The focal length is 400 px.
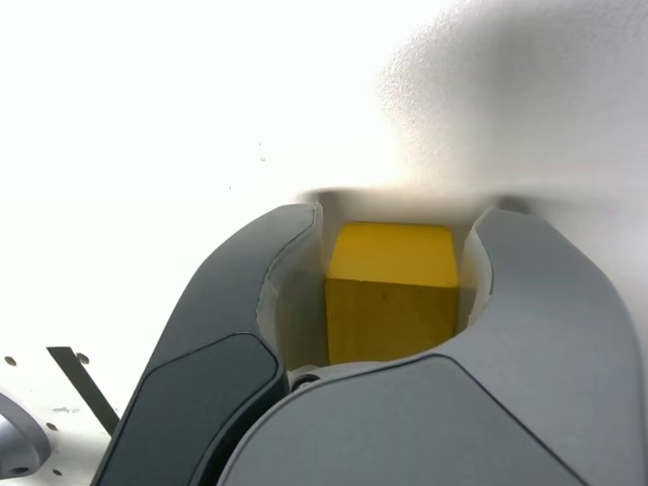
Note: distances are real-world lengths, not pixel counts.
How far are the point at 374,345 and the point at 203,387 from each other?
7.2 cm

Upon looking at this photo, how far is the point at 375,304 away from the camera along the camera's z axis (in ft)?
0.397

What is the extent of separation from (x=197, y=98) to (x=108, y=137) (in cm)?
4.6

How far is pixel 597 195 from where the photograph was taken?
0.130m

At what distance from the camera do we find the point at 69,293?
215 millimetres

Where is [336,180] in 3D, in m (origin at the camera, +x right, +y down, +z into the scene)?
(0.006, -0.024, 0.148)

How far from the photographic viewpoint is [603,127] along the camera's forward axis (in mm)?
120

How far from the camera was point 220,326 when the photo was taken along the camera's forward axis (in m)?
0.078

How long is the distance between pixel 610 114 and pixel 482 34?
46 millimetres

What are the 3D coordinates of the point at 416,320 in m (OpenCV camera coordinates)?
(0.029, 0.023, 0.120)

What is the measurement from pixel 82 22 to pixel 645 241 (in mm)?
212

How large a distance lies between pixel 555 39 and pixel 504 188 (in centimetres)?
4.6

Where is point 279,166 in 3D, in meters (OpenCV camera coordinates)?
(-0.016, -0.029, 0.151)

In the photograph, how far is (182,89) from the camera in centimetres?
14.4

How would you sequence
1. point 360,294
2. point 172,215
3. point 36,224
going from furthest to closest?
point 36,224 > point 172,215 > point 360,294

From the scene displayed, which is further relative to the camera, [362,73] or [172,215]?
[172,215]

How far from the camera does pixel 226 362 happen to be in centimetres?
7.0

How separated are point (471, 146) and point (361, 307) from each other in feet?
0.213

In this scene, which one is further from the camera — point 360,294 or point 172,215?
point 172,215

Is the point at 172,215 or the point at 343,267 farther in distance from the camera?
the point at 172,215

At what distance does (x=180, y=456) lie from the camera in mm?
57

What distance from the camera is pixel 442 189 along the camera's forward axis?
0.462ft

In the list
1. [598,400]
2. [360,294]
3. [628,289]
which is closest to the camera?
[598,400]
